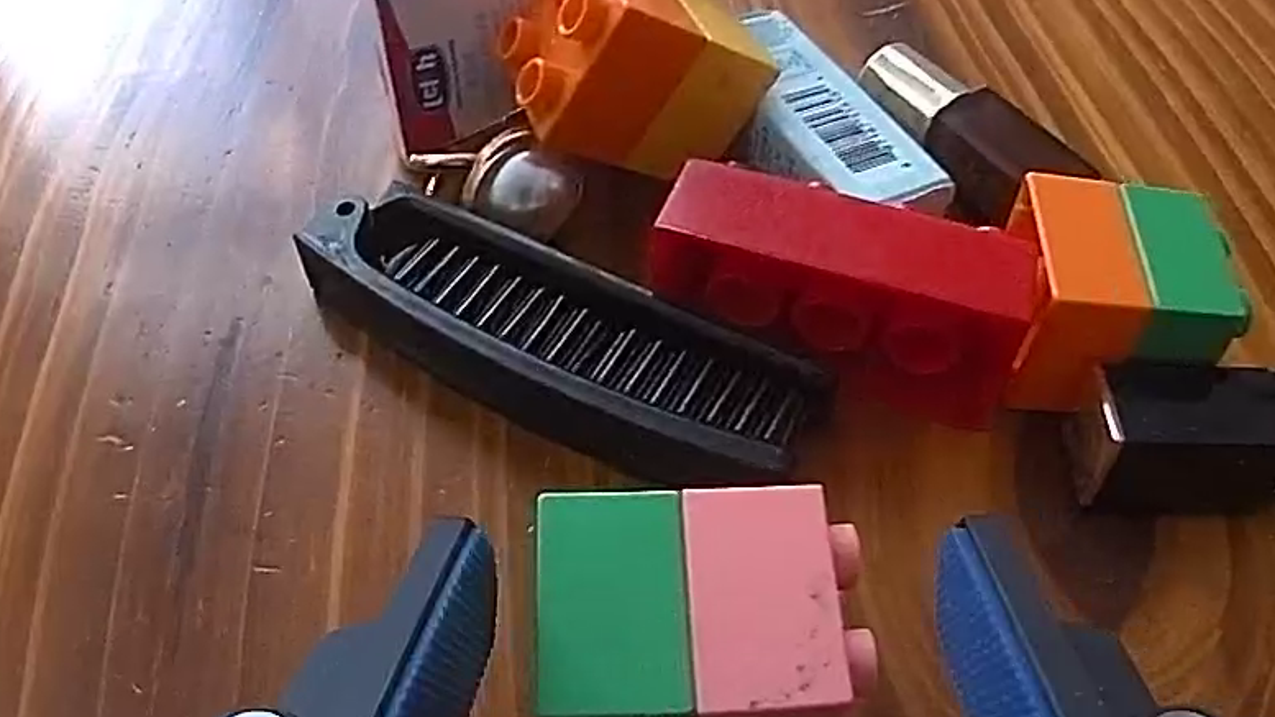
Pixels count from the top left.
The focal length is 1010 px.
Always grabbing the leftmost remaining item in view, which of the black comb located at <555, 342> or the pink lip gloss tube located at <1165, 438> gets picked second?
the pink lip gloss tube
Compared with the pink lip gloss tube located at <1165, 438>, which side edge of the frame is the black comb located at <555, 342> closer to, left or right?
left
